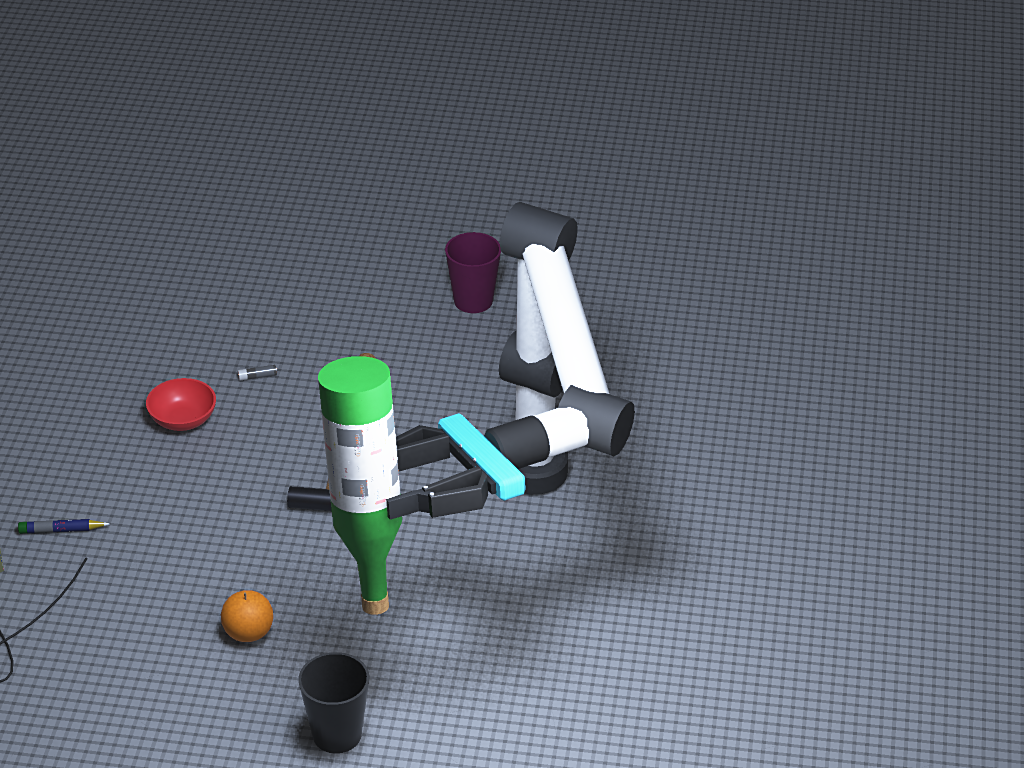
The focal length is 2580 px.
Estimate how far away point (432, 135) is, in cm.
382.1
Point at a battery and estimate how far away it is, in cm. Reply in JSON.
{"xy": [257, 372], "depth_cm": 339.1}
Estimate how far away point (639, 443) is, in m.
3.308
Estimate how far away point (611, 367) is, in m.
3.421
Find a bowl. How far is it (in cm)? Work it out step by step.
Location: (181, 403)
Edges: (146, 404), (214, 404)
Size in the image = 214 - 146 = 68 px
Physical size: about 8.7 cm
Distance from the camera = focal length * physical size / size in the image = 2580 * 8.7 / 68 = 330.1 cm
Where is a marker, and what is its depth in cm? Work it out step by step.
Location: (59, 526)
Edges: (18, 527), (108, 524)
Size in the image = sqrt((108 - 18)^2 + (527 - 524)^2) = 90 px
Physical size: about 10.9 cm
Distance from the camera = focal length * physical size / size in the image = 2580 * 10.9 / 90 = 312.5 cm
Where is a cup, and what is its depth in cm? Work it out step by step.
Location: (335, 699)
Edges: (333, 652), (333, 752)
Size in the image = 752 - 652 = 100 px
Physical size: about 11.2 cm
Distance from the camera = focal length * physical size / size in the image = 2580 * 11.2 / 100 = 289.0 cm
